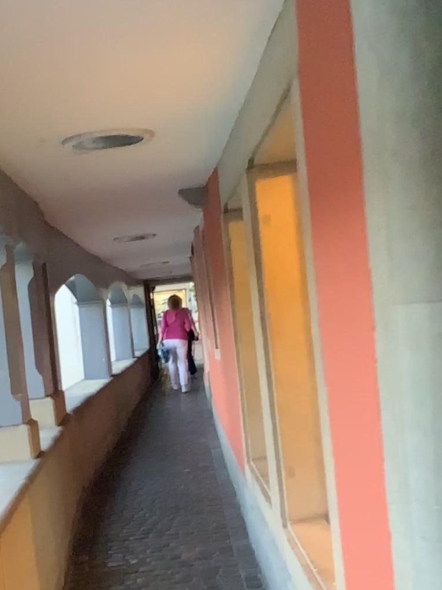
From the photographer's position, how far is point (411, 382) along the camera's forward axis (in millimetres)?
1508

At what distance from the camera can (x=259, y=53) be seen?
2.70 meters

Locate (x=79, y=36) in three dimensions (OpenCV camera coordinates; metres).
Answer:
(-0.35, -0.63, 2.35)

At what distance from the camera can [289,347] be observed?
3471mm

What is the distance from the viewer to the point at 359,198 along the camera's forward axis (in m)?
1.77

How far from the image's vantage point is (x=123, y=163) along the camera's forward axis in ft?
14.6

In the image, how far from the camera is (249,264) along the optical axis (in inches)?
144

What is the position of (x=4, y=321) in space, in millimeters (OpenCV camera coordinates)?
(-1072, 130, 4615)

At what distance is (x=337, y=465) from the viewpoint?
2.06 meters

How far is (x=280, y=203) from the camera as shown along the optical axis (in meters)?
3.43

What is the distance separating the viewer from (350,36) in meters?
1.67

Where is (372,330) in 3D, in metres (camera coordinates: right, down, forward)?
(0.25, 0.06, 1.58)
